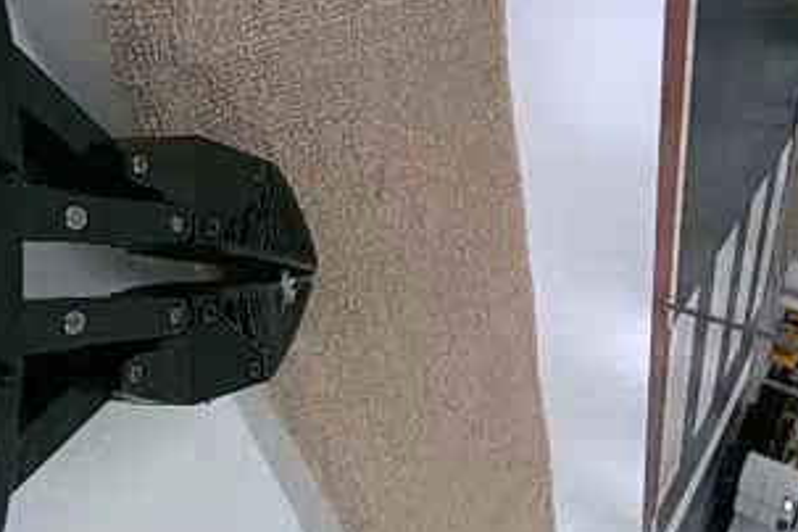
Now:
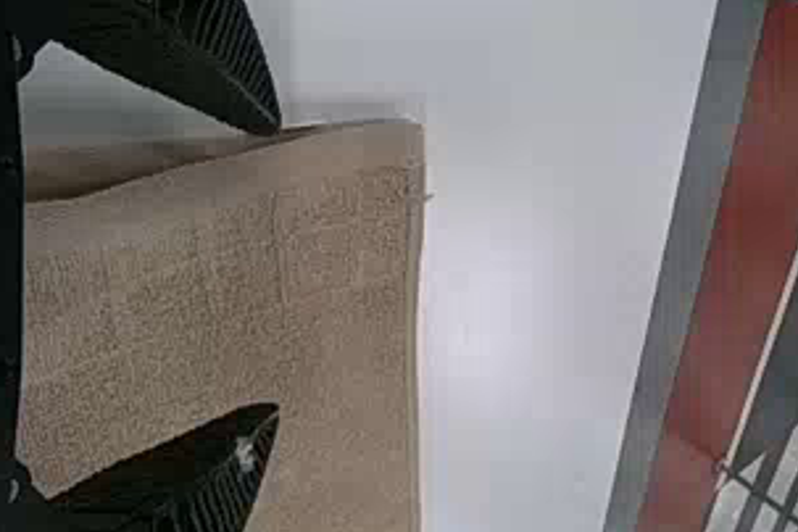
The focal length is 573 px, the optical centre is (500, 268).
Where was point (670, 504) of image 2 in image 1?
hidden
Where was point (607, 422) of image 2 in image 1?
[645, 125]
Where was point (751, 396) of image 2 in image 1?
[677, 233]
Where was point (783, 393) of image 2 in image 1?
[700, 232]
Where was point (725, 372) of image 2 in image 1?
hidden
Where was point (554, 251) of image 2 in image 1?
out of view
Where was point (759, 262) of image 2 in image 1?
hidden
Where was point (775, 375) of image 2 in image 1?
[691, 209]
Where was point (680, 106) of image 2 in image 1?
out of view
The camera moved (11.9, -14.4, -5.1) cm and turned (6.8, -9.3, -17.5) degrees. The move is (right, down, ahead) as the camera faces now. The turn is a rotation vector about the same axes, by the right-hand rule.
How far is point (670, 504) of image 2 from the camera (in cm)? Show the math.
In image 1: hidden, so can't triangulate
Estimated depth ~ 318.5 cm
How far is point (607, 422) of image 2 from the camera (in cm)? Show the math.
In image 1: (645, 125)
Lens distortion: small
With the camera's turn undone = (645, 125) rotated by (-6.8, 9.3, 17.5) degrees = (773, 254)
Shift in y = 254 - 422 = -168 px
Pixels from centre = 254 - 268 = -14 px
Depth = (focal length * move down - pixels from centre * move ahead) / shift = (573 * (-14.4) - (-14) * (-5.1)) / (-168) = (-8251.2 - 71.4) / (-168) = -8322.6 / (-168) = 49.5 cm
